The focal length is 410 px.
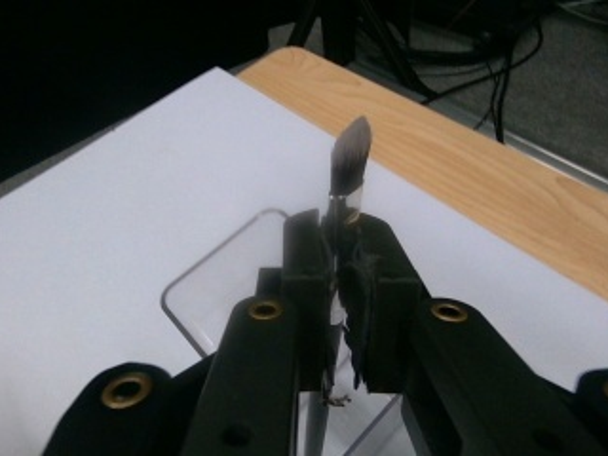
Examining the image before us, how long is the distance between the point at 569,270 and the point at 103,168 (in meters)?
0.366

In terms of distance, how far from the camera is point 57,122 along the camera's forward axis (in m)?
1.032

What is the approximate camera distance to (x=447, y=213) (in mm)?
288

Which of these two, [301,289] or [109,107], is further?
[109,107]

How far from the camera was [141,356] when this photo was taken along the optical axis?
9.80 inches

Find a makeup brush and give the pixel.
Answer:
[350, 160]

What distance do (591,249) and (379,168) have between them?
154 millimetres

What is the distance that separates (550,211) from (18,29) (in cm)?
104.7

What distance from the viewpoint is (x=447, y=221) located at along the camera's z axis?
0.284 m

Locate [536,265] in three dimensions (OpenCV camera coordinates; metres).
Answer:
(0.143, 0.023, 0.258)

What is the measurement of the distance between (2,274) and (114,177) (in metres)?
0.110

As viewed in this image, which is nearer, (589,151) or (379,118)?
(379,118)

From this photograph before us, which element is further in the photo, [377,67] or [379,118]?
[377,67]

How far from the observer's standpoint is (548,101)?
124.5 centimetres

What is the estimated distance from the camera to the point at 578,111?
121.1 cm

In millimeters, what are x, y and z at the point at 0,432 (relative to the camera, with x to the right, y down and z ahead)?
(-174, 117, 230)

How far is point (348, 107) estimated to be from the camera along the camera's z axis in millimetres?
395

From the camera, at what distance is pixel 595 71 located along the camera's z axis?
1.302m
